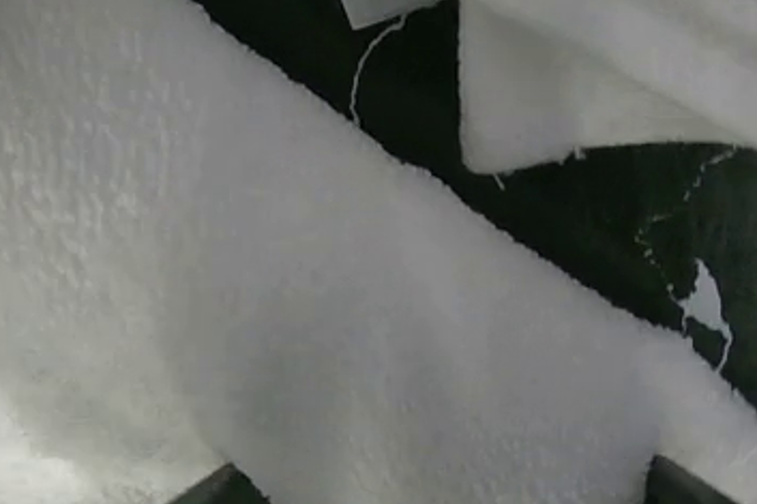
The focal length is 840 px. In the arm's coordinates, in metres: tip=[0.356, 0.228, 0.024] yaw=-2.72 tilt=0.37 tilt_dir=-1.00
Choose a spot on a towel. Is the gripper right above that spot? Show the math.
Towel: pixel (112, 269)
Spot straight below the gripper: (451, 474)
Offset right in the image ~ -0.047 m
Offset up in the image ~ 0.044 m
Image right, in the arm's axes = (cos(yaw), sin(yaw)) = (cos(-2.72), sin(-2.72)) = (-0.912, -0.409)
Image up, in the arm's axes = (-sin(yaw), cos(yaw)) = (0.409, -0.912)
Move = offset right * image right + offset up * image up = -0.047 * (-0.912, -0.409) + 0.044 * (0.409, -0.912) = (0.061, -0.021) m
New position = tip + move = (0.356, 0.228) + (0.061, -0.021) = (0.417, 0.207) m
Distance to move = sqrt(0.061**2 + (-0.021)**2) = 0.065 m
Lined up (within 0.02 m)? 0.065 >= 0.02, so no
